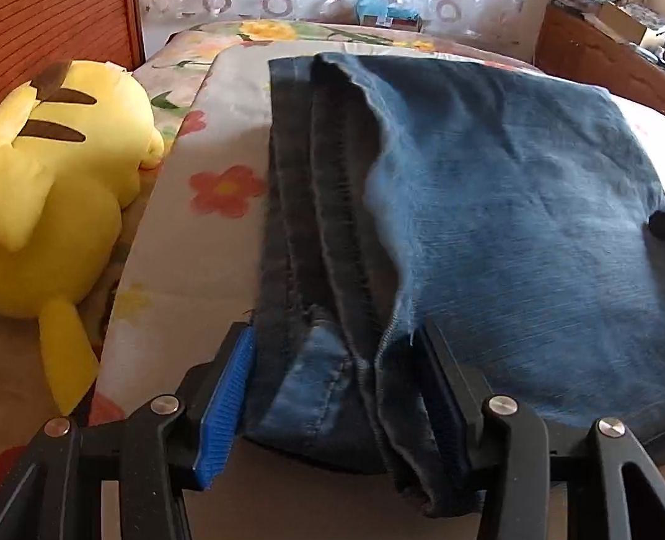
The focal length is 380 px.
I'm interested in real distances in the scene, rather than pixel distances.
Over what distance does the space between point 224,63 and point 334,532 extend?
33.9cm

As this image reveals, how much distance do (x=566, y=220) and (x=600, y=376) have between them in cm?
8.2

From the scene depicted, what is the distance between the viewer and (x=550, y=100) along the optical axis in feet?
0.658

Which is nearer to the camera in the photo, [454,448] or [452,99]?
[454,448]

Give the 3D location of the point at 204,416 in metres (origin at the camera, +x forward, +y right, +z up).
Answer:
(0.075, -0.027, -0.032)

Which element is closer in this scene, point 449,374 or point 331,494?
point 449,374

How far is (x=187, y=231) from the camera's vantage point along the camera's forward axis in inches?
6.87

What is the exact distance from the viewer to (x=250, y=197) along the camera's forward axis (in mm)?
191

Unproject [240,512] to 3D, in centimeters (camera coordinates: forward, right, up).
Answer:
(10.4, -2.9, -7.9)

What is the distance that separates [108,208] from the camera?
408 mm

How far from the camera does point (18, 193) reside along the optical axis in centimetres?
27.0

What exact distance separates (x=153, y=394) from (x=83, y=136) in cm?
40.4

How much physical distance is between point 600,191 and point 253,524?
0.233 meters

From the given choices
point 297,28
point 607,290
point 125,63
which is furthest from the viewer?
point 297,28

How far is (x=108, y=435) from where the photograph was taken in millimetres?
71

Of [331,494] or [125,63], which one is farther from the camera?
[125,63]

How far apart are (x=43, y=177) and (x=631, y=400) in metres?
0.472

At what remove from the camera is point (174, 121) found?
0.588 metres

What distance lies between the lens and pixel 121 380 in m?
0.127

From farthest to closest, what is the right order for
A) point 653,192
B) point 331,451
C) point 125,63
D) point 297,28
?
point 297,28
point 125,63
point 653,192
point 331,451

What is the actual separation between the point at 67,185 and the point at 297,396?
38.9cm

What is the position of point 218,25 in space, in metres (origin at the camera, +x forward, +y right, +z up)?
(1.065, -0.387, 0.813)

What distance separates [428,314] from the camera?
0.432 ft
